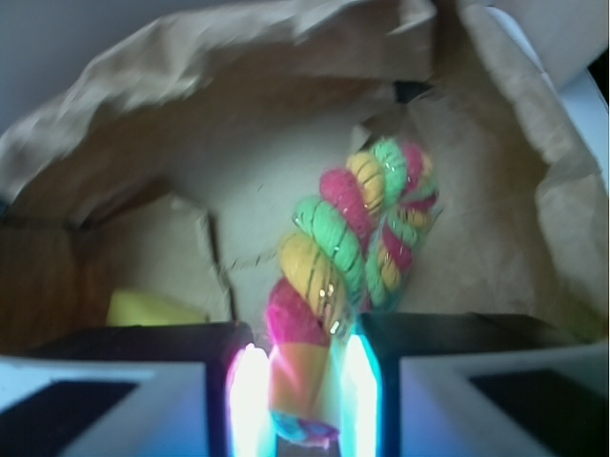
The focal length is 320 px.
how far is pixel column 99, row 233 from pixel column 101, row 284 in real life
3 cm

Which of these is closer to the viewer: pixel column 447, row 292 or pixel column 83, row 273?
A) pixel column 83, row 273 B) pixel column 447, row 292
B)

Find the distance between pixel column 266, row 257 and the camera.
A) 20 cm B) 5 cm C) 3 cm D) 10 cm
A)

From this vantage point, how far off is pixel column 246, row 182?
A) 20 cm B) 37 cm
A)

